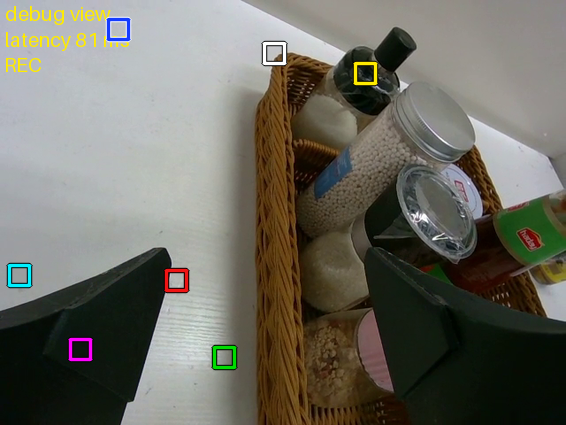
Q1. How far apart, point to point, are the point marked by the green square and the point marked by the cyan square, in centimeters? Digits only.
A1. 14.2

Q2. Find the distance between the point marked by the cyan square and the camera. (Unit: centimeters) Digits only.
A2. 21.1

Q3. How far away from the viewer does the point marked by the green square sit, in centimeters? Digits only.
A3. 24.4

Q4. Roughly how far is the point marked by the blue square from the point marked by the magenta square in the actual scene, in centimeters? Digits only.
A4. 35.8

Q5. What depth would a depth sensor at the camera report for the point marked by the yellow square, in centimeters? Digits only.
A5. 28.0

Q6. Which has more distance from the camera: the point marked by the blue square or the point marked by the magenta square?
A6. point marked by the blue square

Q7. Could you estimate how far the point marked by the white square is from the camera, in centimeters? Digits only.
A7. 44.8

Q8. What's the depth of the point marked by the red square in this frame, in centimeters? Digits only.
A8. 25.5

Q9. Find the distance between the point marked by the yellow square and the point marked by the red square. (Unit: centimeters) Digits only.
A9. 22.2

